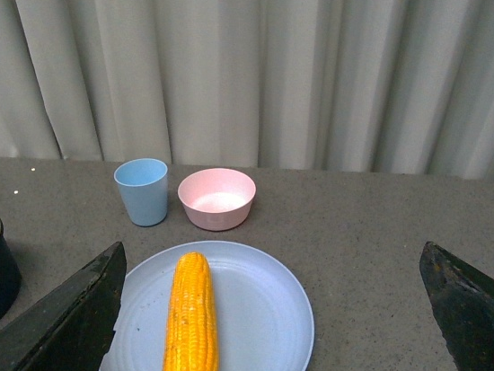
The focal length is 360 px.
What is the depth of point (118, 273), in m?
0.093
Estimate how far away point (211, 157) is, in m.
0.694
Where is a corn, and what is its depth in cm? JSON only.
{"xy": [191, 349], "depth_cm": 31.7}
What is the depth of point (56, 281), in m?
0.454
